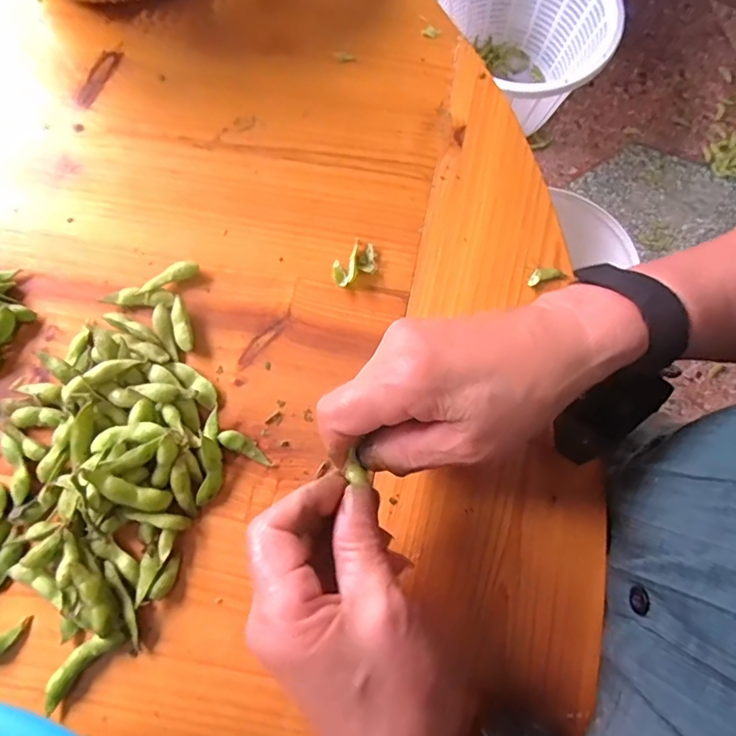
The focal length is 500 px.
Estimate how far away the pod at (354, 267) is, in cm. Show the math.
Edges: (332, 275), (376, 252)
Physical size: about 3.2 cm
Apparent size = sqrt((376 - 332)^2 + (275 - 252)^2) = 50 px
Distance = focal length * physical size / apparent size = 500 * 3.2 / 50 = 32.0 cm
